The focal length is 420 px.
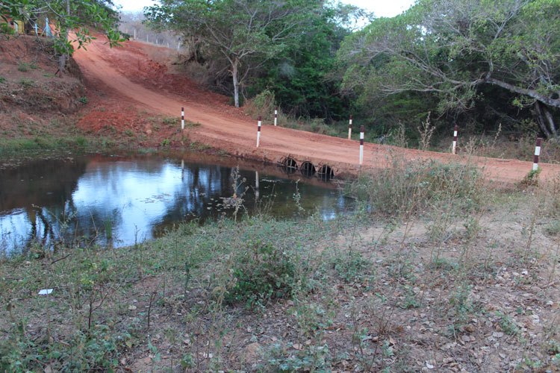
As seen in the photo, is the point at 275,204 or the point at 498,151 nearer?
the point at 275,204

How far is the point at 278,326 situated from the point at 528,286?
241cm

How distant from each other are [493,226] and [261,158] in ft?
31.0

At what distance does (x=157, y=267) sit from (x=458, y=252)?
344cm

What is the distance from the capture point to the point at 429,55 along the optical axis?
54.2ft

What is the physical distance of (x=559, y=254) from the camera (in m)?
4.70

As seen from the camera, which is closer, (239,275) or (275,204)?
(239,275)

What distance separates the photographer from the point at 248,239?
4629mm

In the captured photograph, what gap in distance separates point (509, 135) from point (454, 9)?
19.4ft

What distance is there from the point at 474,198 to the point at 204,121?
13999 mm

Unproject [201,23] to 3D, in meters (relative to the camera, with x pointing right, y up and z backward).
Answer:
(-3.77, 7.81, -20.11)

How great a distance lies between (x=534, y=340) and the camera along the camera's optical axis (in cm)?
305

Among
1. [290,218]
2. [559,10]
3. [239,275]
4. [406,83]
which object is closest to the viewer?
[239,275]

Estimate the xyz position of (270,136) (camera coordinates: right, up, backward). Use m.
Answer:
(-0.37, 1.97, -16.69)

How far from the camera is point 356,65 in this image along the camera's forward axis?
18734mm

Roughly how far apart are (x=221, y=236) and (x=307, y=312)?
3.11 m

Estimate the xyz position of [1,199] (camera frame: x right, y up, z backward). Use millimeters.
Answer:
(-5893, -276, -8883)

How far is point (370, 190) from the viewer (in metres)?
8.05

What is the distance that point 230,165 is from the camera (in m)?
13.9

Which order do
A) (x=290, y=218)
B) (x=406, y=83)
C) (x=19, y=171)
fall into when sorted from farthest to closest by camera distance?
(x=406, y=83) → (x=19, y=171) → (x=290, y=218)

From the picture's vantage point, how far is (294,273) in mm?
3809

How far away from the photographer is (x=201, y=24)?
66.2 feet
